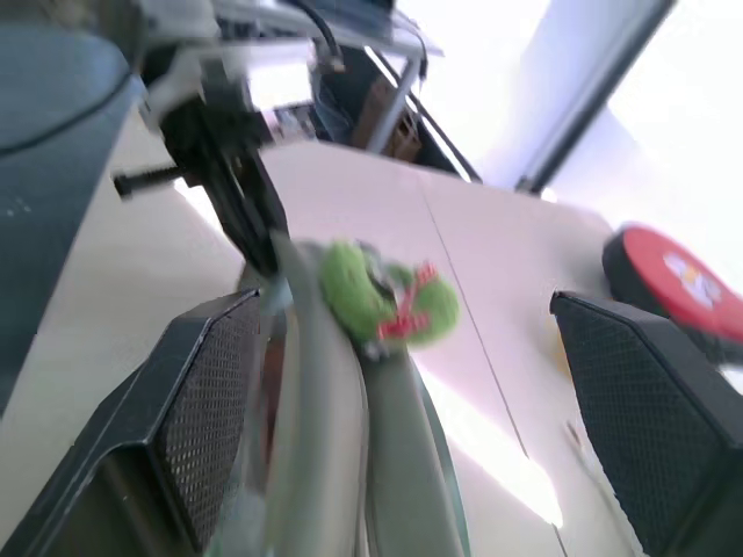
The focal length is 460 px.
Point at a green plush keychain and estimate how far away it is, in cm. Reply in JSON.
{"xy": [392, 306], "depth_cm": 19.5}
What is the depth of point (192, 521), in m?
0.065
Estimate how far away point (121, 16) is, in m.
0.222
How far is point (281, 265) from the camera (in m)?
0.222
